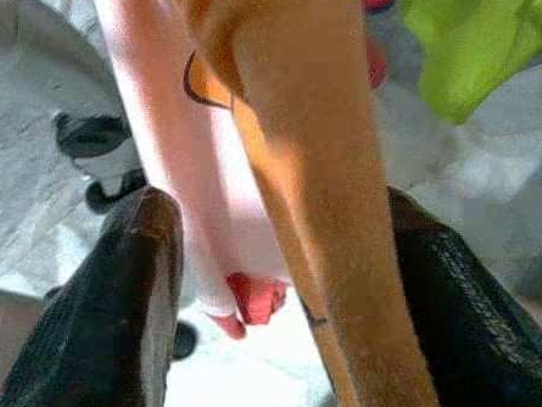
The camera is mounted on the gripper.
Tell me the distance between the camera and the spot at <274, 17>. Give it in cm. 6.2 centimeters
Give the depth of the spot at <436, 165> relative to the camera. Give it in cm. 85.8 centimeters
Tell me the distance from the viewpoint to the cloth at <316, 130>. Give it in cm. 6.2 centimeters
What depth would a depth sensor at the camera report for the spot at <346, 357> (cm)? 6.4 centimeters
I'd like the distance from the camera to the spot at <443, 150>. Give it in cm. 86.6 centimeters
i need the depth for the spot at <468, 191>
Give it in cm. 84.9 centimeters
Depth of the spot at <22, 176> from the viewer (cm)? 94.9 centimeters
